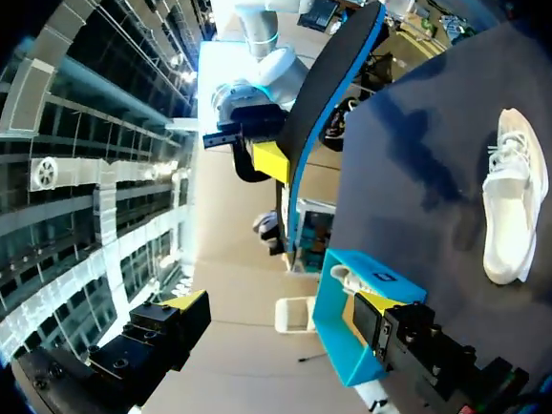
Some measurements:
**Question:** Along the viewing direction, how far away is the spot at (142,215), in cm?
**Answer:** 538.5

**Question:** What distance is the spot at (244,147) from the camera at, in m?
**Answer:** 0.240

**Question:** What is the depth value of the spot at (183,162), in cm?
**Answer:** 629.1

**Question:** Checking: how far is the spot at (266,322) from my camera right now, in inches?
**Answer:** 86.8

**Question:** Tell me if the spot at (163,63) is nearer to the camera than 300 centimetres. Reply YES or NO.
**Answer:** NO

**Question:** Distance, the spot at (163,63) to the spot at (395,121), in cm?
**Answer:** 648.2

